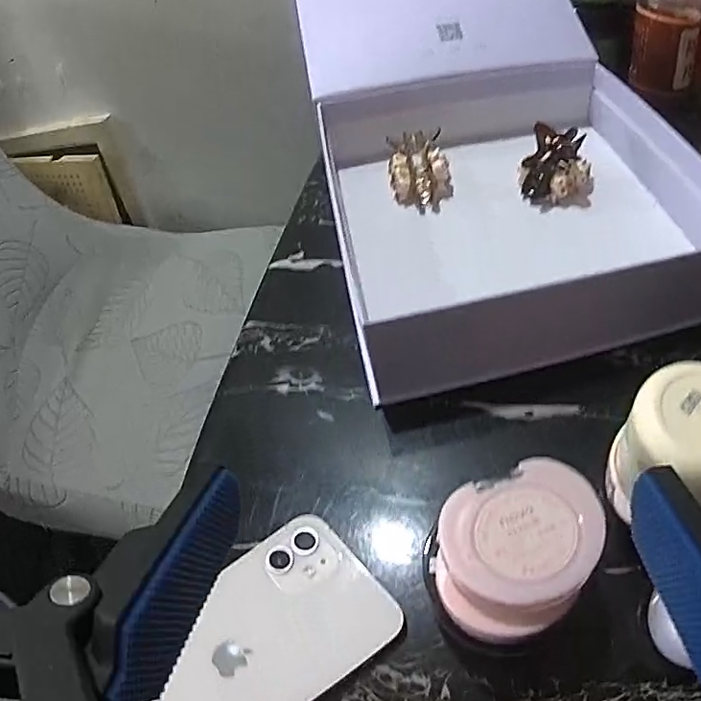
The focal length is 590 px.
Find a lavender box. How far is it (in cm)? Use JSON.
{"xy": [432, 13], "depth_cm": 42.9}
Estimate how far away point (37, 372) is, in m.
0.63
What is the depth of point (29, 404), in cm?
59.9
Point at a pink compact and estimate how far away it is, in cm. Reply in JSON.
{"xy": [517, 541], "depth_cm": 17.9}
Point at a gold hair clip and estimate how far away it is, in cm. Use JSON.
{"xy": [416, 169], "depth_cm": 39.7}
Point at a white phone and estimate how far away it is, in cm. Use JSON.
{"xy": [293, 615], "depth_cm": 21.5}
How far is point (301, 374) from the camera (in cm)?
31.2
